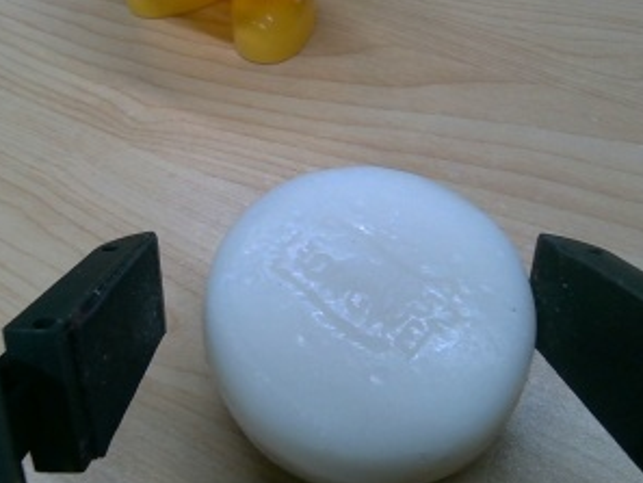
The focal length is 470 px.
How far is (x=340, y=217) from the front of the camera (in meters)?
0.095

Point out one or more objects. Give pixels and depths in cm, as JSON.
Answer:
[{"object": "puck", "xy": [371, 317], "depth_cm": 8.4}]

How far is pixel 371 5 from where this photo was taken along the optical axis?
7.86 inches

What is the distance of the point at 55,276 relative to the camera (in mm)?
132

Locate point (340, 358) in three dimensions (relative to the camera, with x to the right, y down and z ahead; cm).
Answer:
(0.3, 2.0, 8.1)

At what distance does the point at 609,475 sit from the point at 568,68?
0.452ft

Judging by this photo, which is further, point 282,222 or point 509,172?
point 509,172

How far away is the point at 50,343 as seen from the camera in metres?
0.060

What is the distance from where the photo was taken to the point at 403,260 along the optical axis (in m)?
0.090

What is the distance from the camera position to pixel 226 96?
0.171 metres

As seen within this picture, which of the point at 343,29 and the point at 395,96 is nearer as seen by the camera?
the point at 395,96

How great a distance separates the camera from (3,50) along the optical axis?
0.190 metres

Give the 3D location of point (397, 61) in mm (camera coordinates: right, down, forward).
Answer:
(28, -68, 179)

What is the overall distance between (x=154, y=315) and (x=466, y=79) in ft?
0.456

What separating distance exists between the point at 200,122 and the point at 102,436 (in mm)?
119

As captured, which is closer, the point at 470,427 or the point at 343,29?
the point at 470,427

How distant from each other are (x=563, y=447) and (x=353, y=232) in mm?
69

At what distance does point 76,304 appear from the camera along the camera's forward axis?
6.7 centimetres
